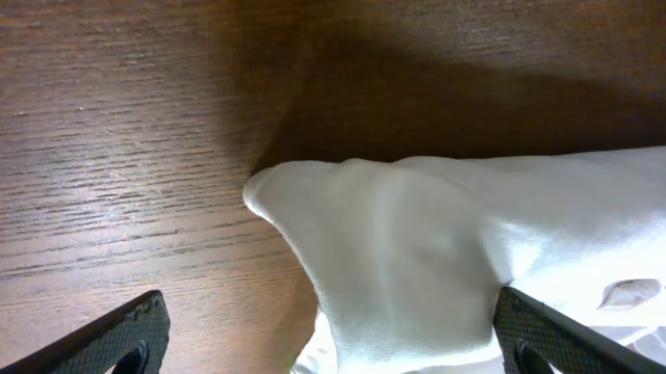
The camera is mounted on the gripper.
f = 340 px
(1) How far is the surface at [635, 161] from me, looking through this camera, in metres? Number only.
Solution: 0.106
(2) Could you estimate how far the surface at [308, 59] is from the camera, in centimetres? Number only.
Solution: 9.1
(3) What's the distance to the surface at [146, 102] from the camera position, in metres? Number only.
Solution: 0.094
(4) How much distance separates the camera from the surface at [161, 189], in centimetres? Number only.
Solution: 11.3
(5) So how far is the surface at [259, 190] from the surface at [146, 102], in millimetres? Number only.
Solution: 40
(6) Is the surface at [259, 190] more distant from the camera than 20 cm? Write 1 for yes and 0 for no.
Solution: 0
